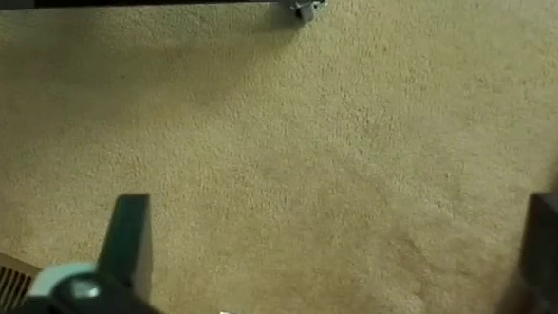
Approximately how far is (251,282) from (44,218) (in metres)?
0.41

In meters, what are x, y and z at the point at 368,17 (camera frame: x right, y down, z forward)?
(0.166, -0.263, 1.323)

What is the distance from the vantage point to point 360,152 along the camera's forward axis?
1.36 metres

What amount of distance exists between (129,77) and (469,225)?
72.4cm

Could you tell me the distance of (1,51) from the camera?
47.15 inches

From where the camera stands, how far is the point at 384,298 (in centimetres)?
141.0

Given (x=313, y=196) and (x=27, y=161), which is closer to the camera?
(x=27, y=161)

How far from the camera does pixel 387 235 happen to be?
1.39 m

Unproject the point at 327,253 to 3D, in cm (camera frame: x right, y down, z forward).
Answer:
(9.1, 18.7, 137.2)

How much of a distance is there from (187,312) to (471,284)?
1.863ft

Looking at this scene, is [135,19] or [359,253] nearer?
[135,19]

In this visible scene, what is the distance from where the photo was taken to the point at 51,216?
1.25 metres

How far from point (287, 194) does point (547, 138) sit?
1.733 feet

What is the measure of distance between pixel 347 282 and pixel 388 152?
266 millimetres

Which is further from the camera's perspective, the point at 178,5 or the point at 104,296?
the point at 178,5

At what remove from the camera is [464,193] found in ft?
4.63

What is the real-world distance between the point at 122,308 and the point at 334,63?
1236 mm

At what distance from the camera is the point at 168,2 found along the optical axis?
122.3cm

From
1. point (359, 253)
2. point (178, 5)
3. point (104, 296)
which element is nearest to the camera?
point (104, 296)

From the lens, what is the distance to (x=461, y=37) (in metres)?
1.36

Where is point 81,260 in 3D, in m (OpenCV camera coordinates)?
(-0.370, 0.193, 1.276)

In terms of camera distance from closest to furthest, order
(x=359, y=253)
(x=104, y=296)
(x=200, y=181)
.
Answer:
(x=104, y=296) → (x=200, y=181) → (x=359, y=253)

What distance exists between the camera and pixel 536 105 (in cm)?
141.5
